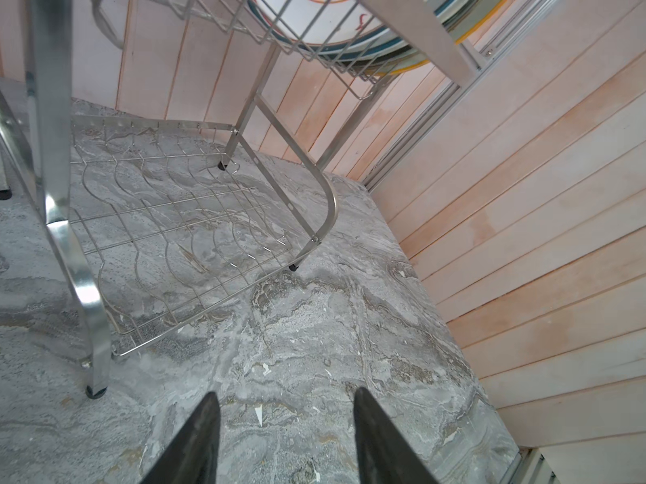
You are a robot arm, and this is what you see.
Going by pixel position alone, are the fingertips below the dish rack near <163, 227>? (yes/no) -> Yes.
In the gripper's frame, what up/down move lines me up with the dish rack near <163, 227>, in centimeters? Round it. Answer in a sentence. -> You'd move 6 cm down.
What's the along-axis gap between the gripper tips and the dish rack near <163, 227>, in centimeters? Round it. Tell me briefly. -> Looks like 28 cm.
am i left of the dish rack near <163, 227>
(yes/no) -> No.
